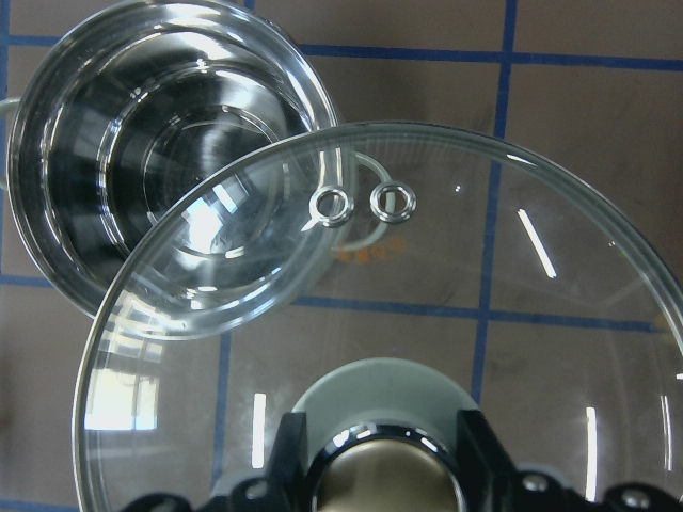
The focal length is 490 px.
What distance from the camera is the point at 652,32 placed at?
0.439 metres

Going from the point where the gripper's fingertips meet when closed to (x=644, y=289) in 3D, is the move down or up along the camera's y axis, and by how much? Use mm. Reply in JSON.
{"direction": "up", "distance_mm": 45}

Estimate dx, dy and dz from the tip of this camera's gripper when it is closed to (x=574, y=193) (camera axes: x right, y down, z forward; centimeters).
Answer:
(8.1, -8.4, 4.1)

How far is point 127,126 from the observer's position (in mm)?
413

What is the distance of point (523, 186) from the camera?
208 millimetres

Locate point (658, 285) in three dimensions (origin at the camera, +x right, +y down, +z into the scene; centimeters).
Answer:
(12.4, 1.3, 19.6)

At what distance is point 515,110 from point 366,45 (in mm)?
150

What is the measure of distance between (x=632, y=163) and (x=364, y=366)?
1.305 ft

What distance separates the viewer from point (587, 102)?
44.6 centimetres

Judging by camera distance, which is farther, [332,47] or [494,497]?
[332,47]

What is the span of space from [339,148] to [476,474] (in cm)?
13.5

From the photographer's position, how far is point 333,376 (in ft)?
0.531

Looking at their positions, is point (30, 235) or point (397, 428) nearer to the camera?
point (397, 428)

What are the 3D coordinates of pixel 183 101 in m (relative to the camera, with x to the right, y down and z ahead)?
(-0.140, -0.128, 0.417)

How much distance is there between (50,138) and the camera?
361mm

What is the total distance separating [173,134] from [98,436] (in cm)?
29.6

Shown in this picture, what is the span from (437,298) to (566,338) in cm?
11.5

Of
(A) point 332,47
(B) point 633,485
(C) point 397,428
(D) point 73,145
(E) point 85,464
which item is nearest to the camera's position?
(B) point 633,485

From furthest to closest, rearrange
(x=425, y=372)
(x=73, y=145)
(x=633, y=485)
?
(x=73, y=145)
(x=425, y=372)
(x=633, y=485)

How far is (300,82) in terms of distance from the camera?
1.110 ft

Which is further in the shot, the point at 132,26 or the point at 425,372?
the point at 132,26

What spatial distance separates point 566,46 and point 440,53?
0.370 feet

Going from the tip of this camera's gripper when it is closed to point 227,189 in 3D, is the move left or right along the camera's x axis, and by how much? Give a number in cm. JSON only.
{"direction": "left", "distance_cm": 6.2}

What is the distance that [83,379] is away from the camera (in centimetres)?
20.0

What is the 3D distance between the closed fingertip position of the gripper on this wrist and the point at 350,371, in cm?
2.3

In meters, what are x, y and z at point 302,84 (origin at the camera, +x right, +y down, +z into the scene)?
(-0.031, -0.115, 0.338)

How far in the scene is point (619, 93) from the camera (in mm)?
443
